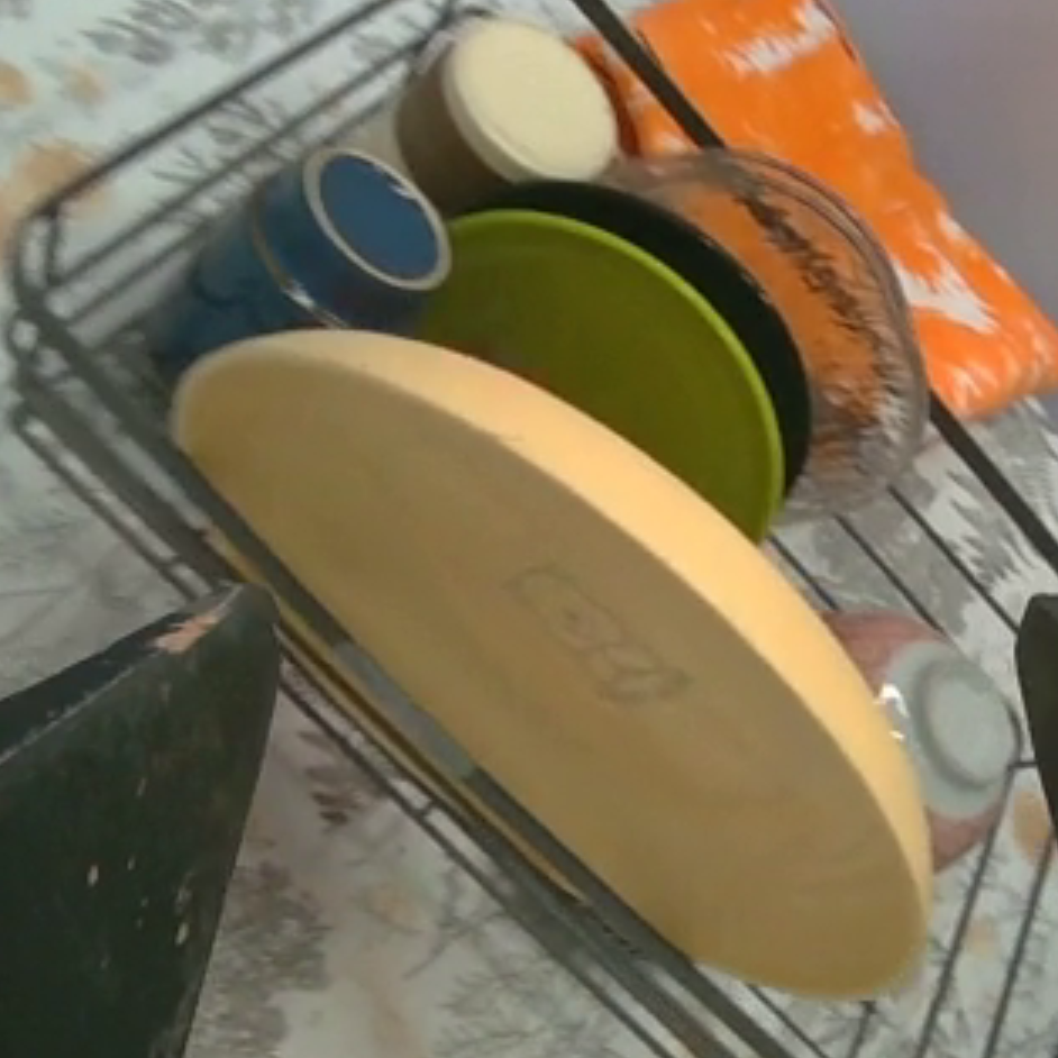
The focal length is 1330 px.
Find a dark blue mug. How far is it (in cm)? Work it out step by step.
Position in the image: (335, 244)
Opposite edges: (184, 277), (442, 223)
Size in pixels = sqrt((442 - 184)^2 + (277 - 223)^2) = 264 px
Real size ≈ 7.7 cm
Depth = focal length * real size / size in pixels = 1330 * 7.7 / 264 = 38.8 cm
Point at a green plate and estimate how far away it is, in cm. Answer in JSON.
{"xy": [554, 298], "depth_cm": 41.9}
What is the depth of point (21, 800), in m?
0.090
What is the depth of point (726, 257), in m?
0.408
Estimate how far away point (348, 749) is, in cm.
42.5
